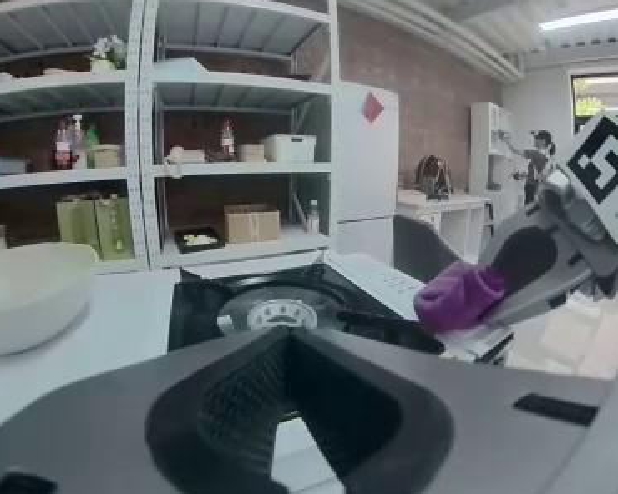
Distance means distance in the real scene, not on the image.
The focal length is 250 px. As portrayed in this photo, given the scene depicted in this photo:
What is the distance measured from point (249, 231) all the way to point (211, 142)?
786 mm

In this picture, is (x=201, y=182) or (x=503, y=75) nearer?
(x=201, y=182)

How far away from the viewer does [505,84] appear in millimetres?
3146

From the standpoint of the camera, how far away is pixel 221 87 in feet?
3.382

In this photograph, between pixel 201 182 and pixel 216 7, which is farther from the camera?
pixel 201 182

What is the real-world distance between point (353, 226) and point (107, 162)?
4.589 feet

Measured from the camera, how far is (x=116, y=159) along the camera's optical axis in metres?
0.857

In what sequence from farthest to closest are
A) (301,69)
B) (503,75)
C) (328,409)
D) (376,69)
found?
(503,75), (376,69), (301,69), (328,409)

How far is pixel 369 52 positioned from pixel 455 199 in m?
1.624

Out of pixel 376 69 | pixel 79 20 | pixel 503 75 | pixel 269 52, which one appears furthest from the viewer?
pixel 503 75

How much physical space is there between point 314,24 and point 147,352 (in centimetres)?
166.1

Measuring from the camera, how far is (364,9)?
66.92 inches

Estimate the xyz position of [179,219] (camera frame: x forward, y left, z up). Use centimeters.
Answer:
(160.5, 89.6, 17.5)

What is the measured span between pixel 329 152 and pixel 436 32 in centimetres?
223.0

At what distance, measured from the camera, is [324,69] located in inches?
49.32

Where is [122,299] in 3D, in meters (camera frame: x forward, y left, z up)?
(0.386, 0.329, -0.105)

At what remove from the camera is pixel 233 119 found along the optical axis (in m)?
1.574

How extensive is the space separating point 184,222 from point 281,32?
1425mm

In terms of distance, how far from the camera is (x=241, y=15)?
975 millimetres

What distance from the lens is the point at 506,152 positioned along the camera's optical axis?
3026 mm

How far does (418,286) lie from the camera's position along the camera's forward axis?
31.0 centimetres

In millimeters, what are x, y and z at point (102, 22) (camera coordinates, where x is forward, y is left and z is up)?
(750, 1086, 1168)

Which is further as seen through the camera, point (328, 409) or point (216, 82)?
point (216, 82)
